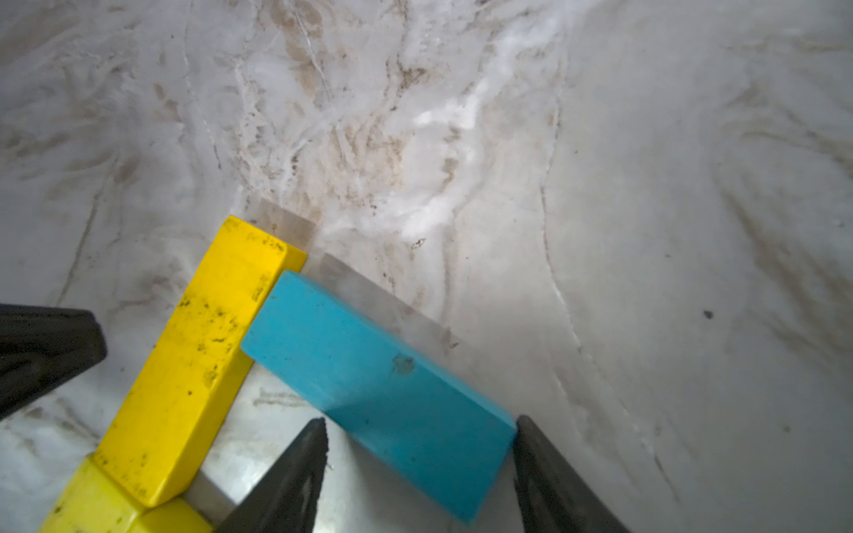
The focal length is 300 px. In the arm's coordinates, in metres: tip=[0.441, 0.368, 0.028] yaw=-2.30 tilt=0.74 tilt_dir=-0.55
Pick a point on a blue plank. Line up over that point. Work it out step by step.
Blue plank: at (369, 368)
Spot straight below the gripper: (422, 435)
Offset right in the image ≈ -0.015 m
Offset up in the image ≈ 0.020 m
Image right, in the arm's axes = (cos(yaw), sin(yaw)) = (cos(-2.30), sin(-2.30)) = (-0.666, -0.746)
Image up, in the arm's axes = (-sin(yaw), cos(yaw)) = (0.746, -0.666)
Move = offset right · image right + offset up · image up = -0.015 · (-0.666, -0.746) + 0.020 · (0.746, -0.666) = (0.025, -0.002) m
Goal = tip + move = (0.441, 0.368) + (0.025, -0.002) = (0.466, 0.366) m
Distance to move = √(0.025² + (-0.002)²) = 0.025 m
Lined up to begin with (within 0.02 m)? 0.025 ≥ 0.02, so no
